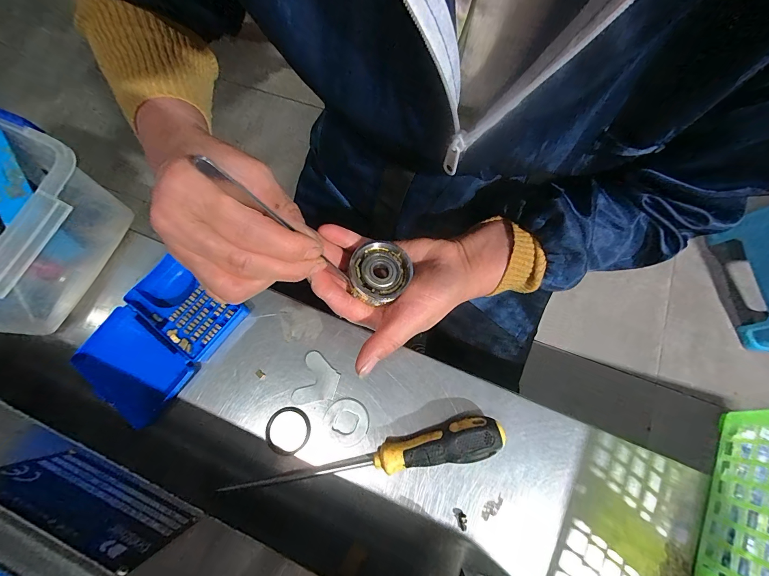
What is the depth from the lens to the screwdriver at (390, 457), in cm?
28.3
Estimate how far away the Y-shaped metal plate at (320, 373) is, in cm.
31.4
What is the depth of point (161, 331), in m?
0.306
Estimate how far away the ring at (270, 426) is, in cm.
30.1
